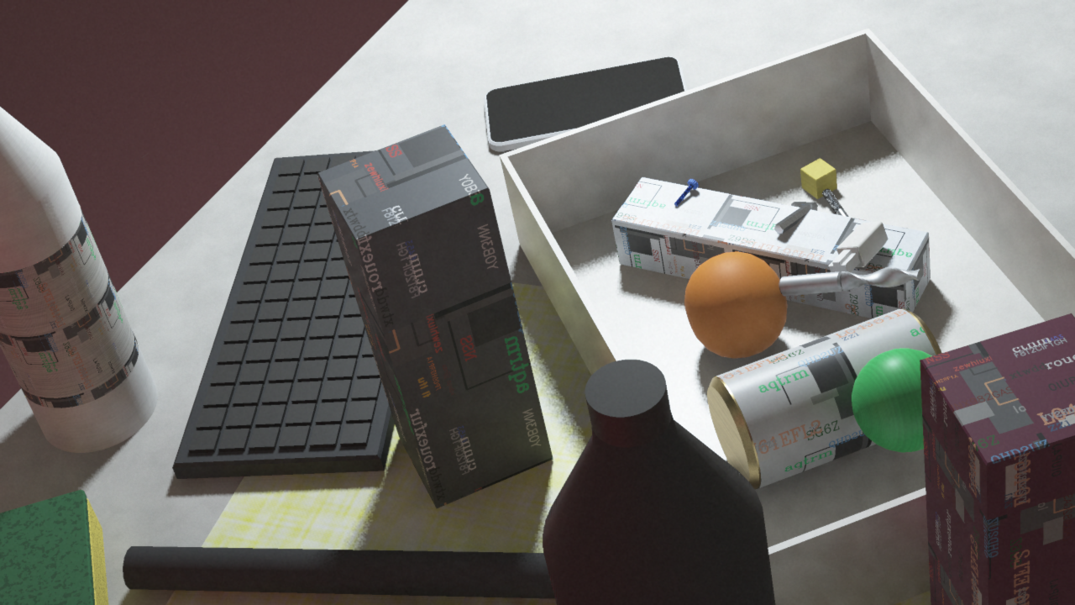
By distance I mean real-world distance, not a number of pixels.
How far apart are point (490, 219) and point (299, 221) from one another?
1.101 ft

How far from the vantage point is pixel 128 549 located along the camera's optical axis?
1066mm

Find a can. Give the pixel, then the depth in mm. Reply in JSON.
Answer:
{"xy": [804, 399], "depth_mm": 1012}

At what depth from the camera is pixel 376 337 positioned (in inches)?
40.61

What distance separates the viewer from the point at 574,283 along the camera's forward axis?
1.10 m

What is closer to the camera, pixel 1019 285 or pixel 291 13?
pixel 1019 285

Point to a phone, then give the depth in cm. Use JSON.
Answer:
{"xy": [575, 101], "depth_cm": 134.6}

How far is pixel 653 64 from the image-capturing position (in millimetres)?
1364

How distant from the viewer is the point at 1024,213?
108.5cm

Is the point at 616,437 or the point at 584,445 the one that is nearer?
the point at 616,437

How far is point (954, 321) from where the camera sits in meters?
1.12

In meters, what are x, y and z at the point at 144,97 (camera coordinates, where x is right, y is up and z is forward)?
(-0.582, 0.304, 2.780)

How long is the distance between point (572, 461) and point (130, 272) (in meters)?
1.49

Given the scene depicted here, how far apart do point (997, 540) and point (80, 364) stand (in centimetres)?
57.3

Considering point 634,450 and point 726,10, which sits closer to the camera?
point 634,450

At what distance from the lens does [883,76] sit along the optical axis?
1.23 meters

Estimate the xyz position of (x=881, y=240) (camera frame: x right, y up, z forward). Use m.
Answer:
(0.204, 0.037, 1.114)

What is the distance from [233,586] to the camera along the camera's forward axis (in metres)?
1.05

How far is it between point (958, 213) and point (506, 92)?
0.36 metres
